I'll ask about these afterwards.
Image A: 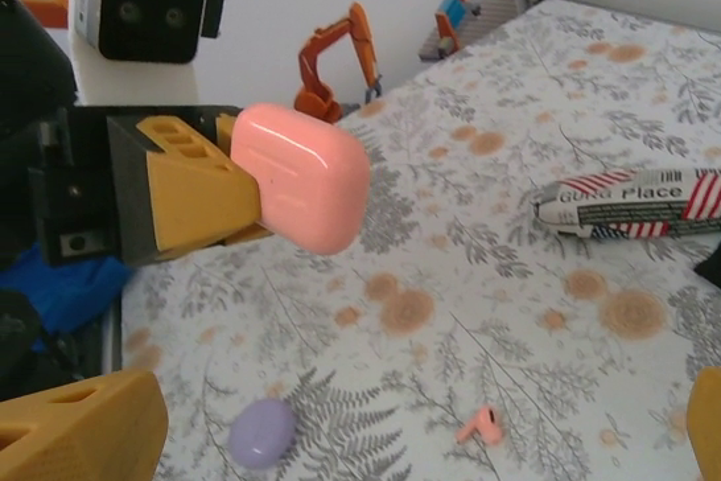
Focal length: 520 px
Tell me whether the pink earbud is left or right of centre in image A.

right

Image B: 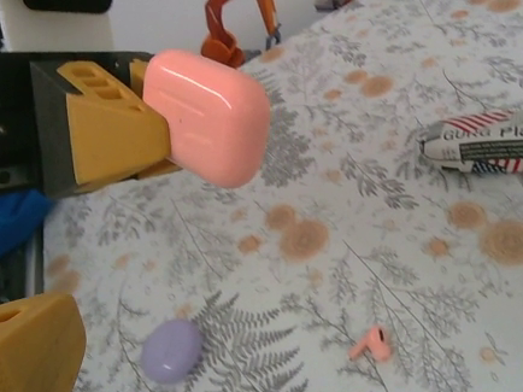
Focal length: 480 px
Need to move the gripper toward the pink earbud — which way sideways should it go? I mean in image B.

right

